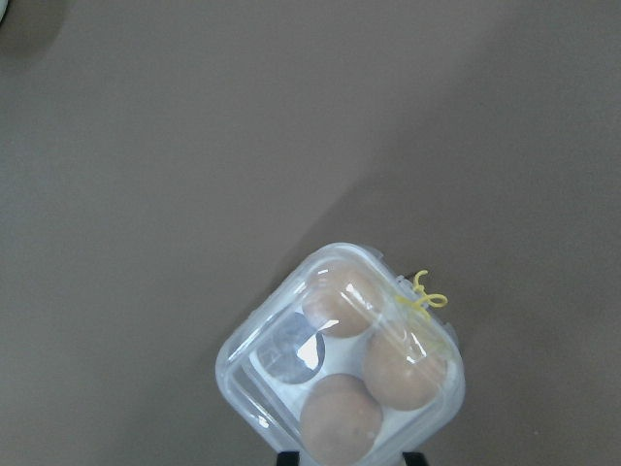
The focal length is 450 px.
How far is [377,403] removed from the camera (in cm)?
23.0

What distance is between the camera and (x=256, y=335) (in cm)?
26.6

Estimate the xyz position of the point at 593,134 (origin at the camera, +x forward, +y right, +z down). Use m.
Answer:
(0.229, 0.144, -0.050)

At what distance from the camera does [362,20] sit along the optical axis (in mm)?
269

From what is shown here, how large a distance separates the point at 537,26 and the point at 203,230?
235 mm

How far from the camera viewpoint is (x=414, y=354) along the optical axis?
210mm

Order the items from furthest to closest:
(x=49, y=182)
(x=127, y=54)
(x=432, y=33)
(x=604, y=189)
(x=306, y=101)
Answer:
(x=49, y=182)
(x=127, y=54)
(x=306, y=101)
(x=432, y=33)
(x=604, y=189)

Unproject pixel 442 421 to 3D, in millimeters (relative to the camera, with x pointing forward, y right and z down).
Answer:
(226, 66, 96)

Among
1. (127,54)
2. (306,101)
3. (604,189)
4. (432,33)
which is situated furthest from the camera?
(127,54)

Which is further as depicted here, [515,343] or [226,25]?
[226,25]

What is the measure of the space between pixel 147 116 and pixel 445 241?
22.5 cm

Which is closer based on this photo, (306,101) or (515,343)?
(515,343)

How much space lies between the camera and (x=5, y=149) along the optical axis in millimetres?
377

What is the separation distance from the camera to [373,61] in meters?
0.268

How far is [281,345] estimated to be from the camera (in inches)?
10.78

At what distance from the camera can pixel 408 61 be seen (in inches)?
10.25

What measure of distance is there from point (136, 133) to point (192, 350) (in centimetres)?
16.3

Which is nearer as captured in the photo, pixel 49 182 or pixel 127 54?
pixel 127 54

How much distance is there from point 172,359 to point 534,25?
1.015ft

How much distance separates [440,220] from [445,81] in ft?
0.259

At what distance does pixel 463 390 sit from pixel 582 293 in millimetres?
82

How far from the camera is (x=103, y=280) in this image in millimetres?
343

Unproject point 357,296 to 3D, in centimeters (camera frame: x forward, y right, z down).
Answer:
(22.0, 2.3, 3.2)
